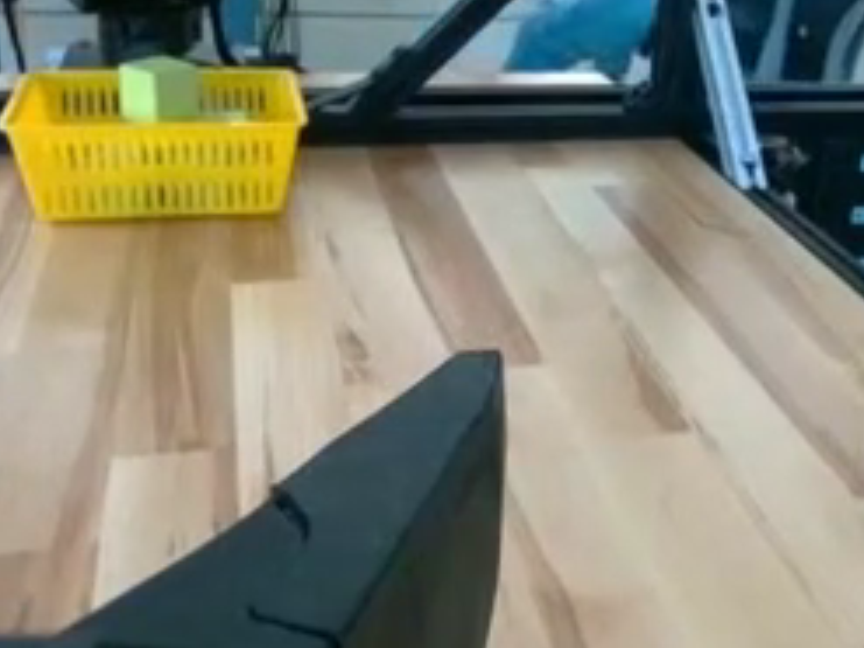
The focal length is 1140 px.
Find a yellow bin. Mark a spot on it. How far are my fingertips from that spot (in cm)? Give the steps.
Where the fingertips would meet: at (707, 408), depth: about 11.0 cm
Yellow bin: at (110, 169), depth: about 59.6 cm
Ahead = object depth - fingertip depth = 59.6 - 11.0 = 48.6 cm
Right of the fingertips: about -27.0 cm
Down from the fingertips: about -4.0 cm
Total distance = sqrt(ahead^2 + right^2 + down^2) = sqrt(48.6^2 + (-27.0)^2 + (-4.0)^2) = 55.7 cm
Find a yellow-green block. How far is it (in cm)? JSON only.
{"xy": [155, 78], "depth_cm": 61.7}
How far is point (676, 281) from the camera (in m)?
0.599
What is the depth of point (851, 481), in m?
0.438
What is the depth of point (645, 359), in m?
0.516
